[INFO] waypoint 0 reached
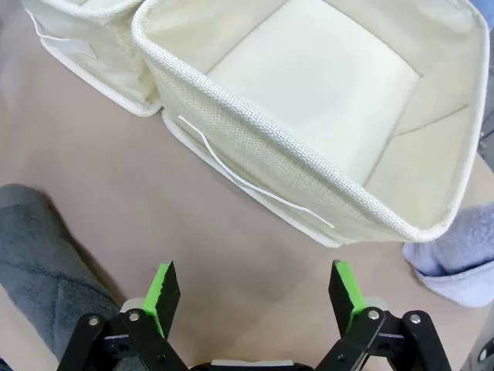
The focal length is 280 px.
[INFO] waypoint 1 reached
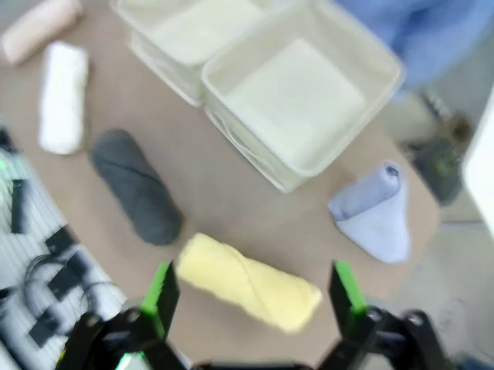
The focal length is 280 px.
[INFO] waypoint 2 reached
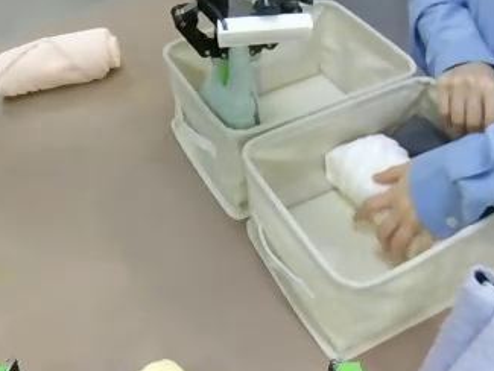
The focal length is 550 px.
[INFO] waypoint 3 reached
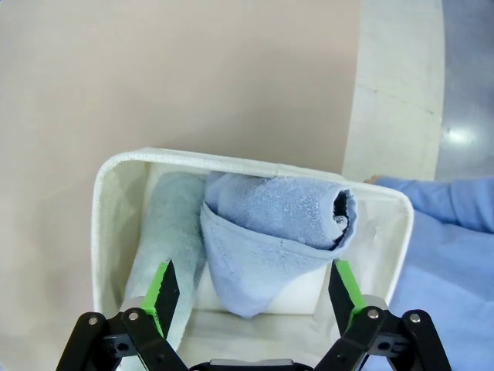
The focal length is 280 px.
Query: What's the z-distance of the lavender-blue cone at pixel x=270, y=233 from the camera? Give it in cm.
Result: 20 cm
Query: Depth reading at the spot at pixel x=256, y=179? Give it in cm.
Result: 22 cm
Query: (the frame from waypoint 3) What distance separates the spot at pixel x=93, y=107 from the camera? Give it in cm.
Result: 31 cm
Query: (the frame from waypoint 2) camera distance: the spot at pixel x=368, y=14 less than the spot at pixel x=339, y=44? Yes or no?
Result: No
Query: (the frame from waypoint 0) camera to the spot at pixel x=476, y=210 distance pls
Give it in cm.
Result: 17 cm
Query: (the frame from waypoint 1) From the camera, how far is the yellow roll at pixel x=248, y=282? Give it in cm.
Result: 40 cm
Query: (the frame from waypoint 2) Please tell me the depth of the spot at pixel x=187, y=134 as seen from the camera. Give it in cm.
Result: 75 cm
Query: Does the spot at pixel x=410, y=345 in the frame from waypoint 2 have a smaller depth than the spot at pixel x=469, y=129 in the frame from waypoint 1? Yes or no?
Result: Yes
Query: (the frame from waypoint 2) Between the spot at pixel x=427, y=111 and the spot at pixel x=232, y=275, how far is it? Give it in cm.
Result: 33 cm
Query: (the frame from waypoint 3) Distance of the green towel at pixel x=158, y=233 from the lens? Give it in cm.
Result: 26 cm
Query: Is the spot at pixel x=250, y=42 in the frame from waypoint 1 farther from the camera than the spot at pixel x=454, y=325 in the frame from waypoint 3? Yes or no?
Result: Yes
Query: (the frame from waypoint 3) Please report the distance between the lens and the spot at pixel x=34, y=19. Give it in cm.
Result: 27 cm
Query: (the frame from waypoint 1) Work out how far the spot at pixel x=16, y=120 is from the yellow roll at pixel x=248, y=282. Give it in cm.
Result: 60 cm
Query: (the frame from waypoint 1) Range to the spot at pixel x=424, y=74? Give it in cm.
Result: 53 cm
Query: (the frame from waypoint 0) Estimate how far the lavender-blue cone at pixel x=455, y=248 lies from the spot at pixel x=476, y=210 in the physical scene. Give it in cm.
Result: 4 cm
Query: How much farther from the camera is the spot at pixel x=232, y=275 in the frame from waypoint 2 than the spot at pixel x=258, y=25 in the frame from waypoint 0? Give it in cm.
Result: 35 cm
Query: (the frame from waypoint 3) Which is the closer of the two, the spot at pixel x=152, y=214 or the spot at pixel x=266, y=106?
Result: The spot at pixel x=152, y=214
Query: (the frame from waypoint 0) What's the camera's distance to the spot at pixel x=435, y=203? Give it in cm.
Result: 15 cm
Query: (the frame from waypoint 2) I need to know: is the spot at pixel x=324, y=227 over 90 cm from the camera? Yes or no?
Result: No
